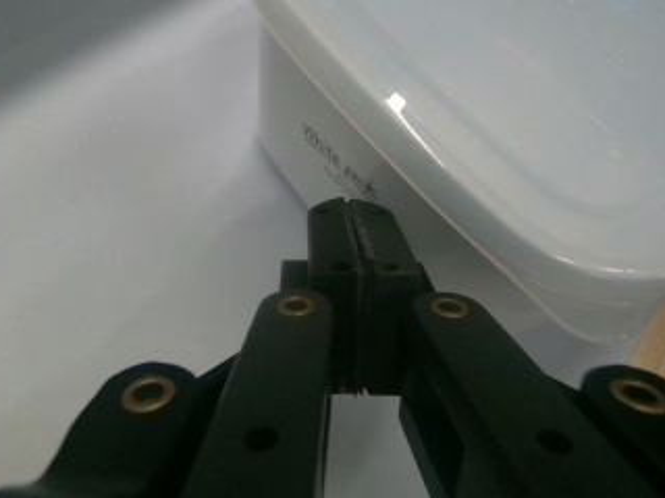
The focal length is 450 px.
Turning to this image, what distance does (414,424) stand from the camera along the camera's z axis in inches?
3.12

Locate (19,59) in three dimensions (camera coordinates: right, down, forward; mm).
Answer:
(-105, -64, 146)

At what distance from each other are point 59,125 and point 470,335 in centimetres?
13.8

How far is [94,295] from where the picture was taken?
119mm

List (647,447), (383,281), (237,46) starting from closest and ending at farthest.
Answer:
(647,447), (383,281), (237,46)

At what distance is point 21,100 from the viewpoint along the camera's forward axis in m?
0.140

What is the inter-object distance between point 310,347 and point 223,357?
0.058 metres

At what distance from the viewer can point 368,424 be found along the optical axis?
119 mm

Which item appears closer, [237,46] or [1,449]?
[1,449]

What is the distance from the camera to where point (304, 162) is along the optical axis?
0.394 feet

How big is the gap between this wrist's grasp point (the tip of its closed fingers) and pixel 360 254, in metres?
0.018

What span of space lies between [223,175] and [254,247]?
0.089 ft

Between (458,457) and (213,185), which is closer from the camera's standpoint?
(458,457)

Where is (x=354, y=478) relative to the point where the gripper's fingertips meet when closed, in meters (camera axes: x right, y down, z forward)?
(0.000, 0.055, 0.001)

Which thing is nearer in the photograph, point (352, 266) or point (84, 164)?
point (352, 266)

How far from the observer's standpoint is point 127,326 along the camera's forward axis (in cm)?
11.7

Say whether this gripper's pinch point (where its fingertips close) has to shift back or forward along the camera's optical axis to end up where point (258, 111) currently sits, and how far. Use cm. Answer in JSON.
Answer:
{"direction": "forward", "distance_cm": 4.3}

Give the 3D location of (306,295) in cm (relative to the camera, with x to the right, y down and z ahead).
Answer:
(-0.5, 0.8, 8.2)

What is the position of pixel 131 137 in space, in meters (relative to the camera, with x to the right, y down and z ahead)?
(-0.064, -0.036, 0.141)

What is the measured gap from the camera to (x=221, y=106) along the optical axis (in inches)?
6.02

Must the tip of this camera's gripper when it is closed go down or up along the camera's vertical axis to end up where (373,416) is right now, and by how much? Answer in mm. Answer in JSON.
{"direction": "down", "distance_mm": 42}

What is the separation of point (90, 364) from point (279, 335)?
0.225 feet

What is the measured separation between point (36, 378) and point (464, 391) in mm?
104

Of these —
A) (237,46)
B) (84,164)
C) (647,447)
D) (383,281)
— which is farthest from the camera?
(237,46)

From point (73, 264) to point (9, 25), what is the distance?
95 millimetres

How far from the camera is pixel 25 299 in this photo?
0.378 feet

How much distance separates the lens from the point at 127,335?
0.117 metres
